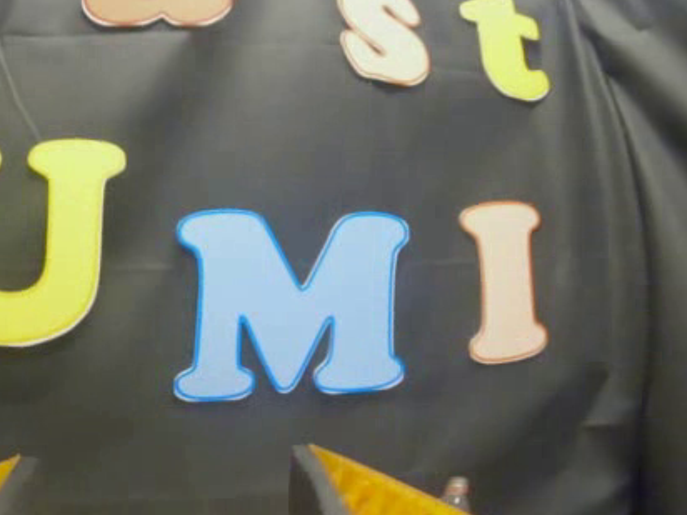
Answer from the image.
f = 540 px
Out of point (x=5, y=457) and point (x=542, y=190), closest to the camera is point (x=5, y=457).
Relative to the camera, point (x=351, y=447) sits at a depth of 0.86 m.
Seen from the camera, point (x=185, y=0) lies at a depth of 0.84 m.
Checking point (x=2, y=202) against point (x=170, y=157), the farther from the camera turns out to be point (x=170, y=157).
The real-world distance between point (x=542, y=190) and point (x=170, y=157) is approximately 0.78 m.
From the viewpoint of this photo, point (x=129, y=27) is 0.78 m away.
